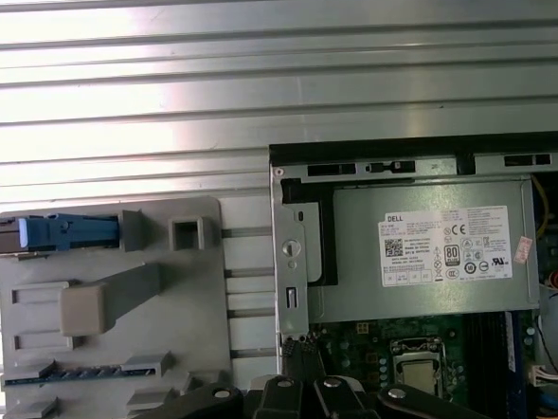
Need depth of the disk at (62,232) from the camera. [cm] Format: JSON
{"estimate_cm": 23.9}
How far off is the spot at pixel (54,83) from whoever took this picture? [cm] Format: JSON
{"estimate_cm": 37.2}
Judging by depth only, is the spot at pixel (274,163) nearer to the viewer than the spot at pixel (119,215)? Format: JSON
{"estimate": true}
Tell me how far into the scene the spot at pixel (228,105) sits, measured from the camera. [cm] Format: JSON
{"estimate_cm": 37.5}
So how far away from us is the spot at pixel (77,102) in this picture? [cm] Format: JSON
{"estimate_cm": 37.2}
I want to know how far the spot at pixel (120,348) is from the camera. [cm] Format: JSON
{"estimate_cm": 35.9}
